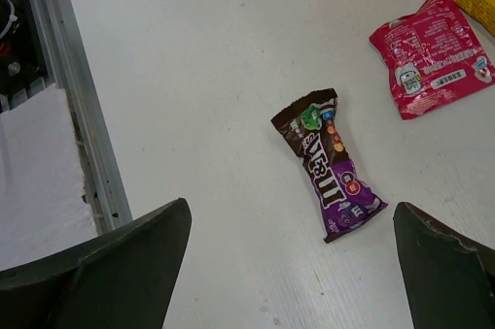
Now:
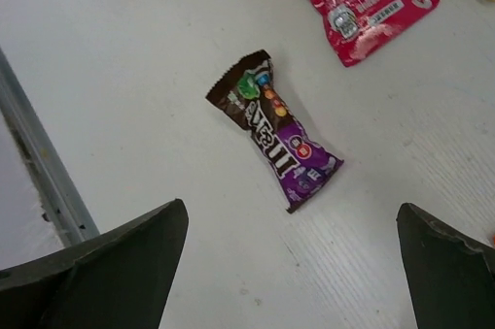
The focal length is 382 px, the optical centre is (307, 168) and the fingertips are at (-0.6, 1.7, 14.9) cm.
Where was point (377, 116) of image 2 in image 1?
[424, 170]
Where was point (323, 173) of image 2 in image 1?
[366, 211]
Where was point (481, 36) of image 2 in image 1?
out of view
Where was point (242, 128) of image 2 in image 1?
[296, 155]
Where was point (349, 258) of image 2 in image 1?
[374, 297]
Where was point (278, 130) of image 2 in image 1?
[333, 164]
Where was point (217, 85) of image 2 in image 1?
[283, 111]
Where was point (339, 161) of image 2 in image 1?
[384, 203]
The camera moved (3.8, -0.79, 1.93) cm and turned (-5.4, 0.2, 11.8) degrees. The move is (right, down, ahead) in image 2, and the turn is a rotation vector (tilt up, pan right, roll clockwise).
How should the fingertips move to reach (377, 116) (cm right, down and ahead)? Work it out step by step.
Same point in image 1: (424, 170)
Lens distortion: small
Without the rotation = (424, 170) rotated by (5.4, -0.2, -11.8) degrees = (418, 110)
Disparity in x = 418 - 377 = 41 px
Pixels from centre = 418 - 307 = 111 px
Depth = (focal length * move right - pixels from centre * move ahead) / disparity = (382 * 3.8 - 111 * 1.93) / 41 = (1451.6 - 214.23) / 41 = 1237.37 / 41 = 30.2 cm
Right of the camera = (x - centre x) * depth / focal length = (377 - 307) * 30.2 / 382 = 5.5 cm
Down from the camera = (y - centre y) * depth / focal length = (116 - 168) * 30.2 / 382 = -4.1 cm
From the fingertips = (right, down, depth) - fingertips = (5.5, -4.1, 30.2) - (-0.6, 1.7, 14.9) = (6.1, -5.8, 15.3) cm
Between the fingers? no
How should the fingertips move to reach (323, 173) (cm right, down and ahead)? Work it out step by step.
Same point in image 1: (366, 211)
Lens distortion: small
Without the rotation = (366, 211) rotated by (5.4, -0.2, -11.8) degrees = (368, 162)
Disparity in x = 368 - 323 = 45 px
Pixels from centre = 368 - 307 = 61 px
Depth = (focal length * move right - pixels from centre * move ahead) / disparity = (382 * 3.8 - 61 * 1.93) / 45 = (1451.6 - 117.73) / 45 = 1333.87 / 45 = 29.6 cm
Right of the camera = (x - centre x) * depth / focal length = (323 - 307) * 29.6 / 382 = 1.2 cm
Down from the camera = (y - centre y) * depth / focal length = (173 - 168) * 29.6 / 382 = 0.4 cm
From the fingertips = (right, down, depth) - fingertips = (1.2, 0.4, 29.6) - (-0.6, 1.7, 14.9) = (1.8, -1.3, 14.7) cm
Between the fingers? no
